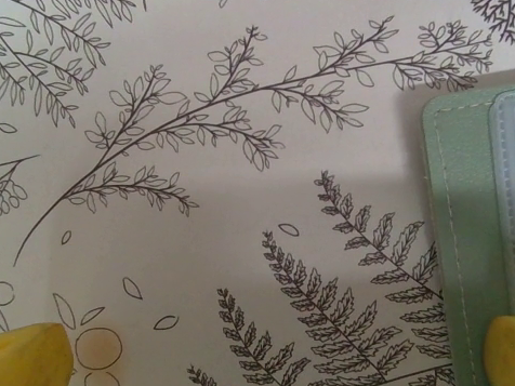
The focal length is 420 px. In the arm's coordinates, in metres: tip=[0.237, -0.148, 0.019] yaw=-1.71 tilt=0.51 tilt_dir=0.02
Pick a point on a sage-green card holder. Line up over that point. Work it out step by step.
Sage-green card holder: pixel (484, 135)
Where the gripper would land: (281, 328)
Error right in the image ≈ 0.048 m
Error up in the image ≈ 0.045 m
Image right, in the arm's axes = (cos(yaw), sin(yaw)) = (cos(-1.71), sin(-1.71)) = (-0.139, -0.990)
Image up, in the arm's axes = (-sin(yaw), cos(yaw)) = (0.990, -0.139)
Move = error right × image right + error up × image up = 0.048 × (-0.139, -0.990) + 0.045 × (0.990, -0.139) = (0.038, -0.054) m
Target = tip + move = (0.237, -0.148) + (0.038, -0.054) = (0.275, -0.202) m
Distance to move = √(0.038² + (-0.054)²) = 0.066 m
Already lined up (within 0.02 m)? 0.066 ≥ 0.02, so no
